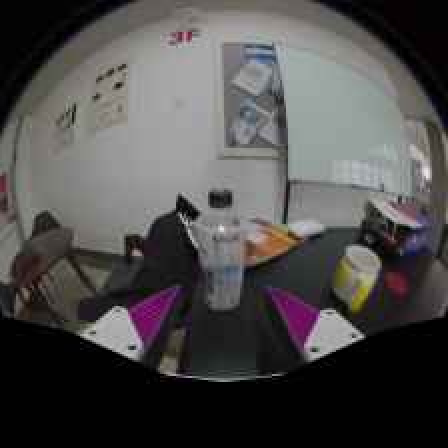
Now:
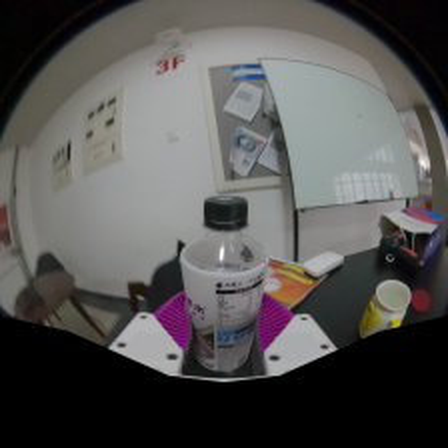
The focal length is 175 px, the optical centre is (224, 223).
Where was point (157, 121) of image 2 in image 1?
[165, 86]
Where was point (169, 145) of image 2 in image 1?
[175, 109]
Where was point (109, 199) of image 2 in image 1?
[110, 157]
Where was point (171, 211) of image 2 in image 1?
[170, 171]
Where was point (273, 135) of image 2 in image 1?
[276, 111]
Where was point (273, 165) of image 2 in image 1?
[272, 138]
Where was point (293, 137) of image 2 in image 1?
[294, 116]
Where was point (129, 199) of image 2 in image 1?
[130, 157]
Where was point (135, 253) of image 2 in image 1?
[131, 210]
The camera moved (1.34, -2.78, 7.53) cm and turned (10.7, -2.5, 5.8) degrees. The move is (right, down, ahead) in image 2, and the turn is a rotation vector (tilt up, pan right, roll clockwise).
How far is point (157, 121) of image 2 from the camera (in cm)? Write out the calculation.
Same point in image 1: (165, 86)
Lens distortion: too large to triangulate
Estimated depth ≈ 107.1 cm
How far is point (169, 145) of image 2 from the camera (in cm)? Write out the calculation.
Same point in image 1: (175, 109)
Lens distortion: too large to triangulate
Estimated depth ≈ 111.3 cm
